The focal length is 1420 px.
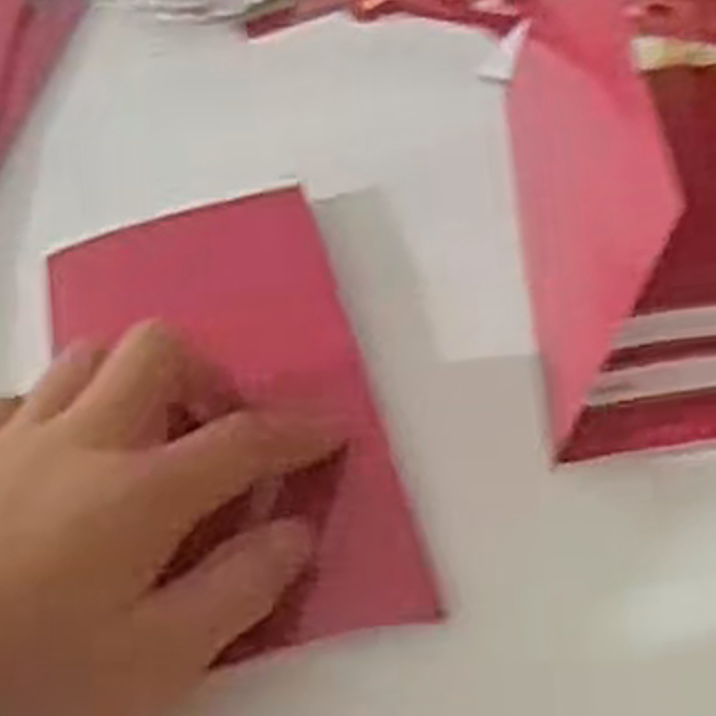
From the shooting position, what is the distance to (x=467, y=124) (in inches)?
19.11

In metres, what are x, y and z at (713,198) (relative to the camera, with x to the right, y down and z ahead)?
(0.108, -0.049, 0.433)

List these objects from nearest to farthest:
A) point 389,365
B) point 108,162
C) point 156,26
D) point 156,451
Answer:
point 156,451 < point 389,365 < point 108,162 < point 156,26

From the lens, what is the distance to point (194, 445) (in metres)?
0.322

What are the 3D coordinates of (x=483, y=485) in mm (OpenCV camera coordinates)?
(32, 32, 360)

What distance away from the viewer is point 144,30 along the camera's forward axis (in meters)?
0.535

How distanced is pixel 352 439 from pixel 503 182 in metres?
0.128

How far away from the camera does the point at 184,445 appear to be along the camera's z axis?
0.321 meters

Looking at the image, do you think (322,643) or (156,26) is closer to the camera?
(322,643)

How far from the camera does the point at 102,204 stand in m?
0.461

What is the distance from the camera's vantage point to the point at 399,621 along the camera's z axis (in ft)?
1.074

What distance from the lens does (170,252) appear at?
0.432m

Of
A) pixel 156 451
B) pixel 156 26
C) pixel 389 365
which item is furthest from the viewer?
pixel 156 26

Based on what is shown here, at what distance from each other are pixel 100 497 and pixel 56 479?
0.010 meters

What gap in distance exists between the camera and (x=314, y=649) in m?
0.318

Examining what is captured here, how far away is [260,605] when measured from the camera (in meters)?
0.318

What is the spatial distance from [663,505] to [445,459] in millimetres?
56

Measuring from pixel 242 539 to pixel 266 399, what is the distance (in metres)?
0.070

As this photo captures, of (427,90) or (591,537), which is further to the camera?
(427,90)

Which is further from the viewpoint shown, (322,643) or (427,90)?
(427,90)

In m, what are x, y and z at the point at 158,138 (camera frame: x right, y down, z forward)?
(-0.069, -0.076, 0.488)

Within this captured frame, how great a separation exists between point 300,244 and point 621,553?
0.500 feet

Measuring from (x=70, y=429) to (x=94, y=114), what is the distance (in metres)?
0.215
